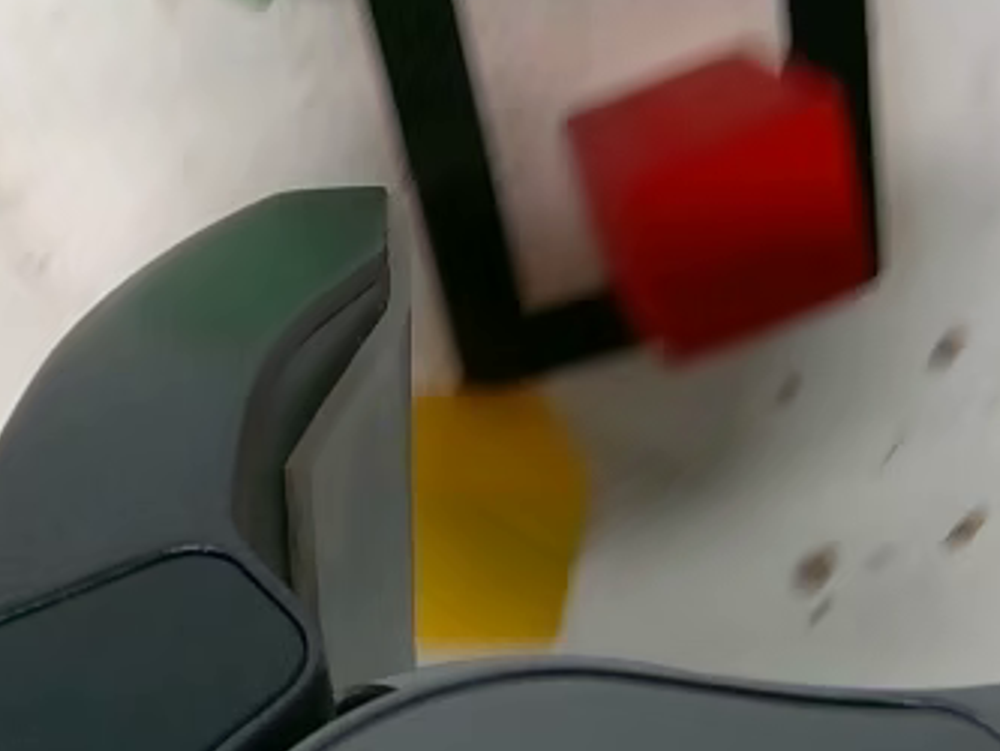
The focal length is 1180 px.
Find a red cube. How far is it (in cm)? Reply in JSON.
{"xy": [725, 184], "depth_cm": 18.8}
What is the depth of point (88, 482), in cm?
8.3
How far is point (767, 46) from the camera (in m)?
0.221
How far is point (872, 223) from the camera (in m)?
0.241
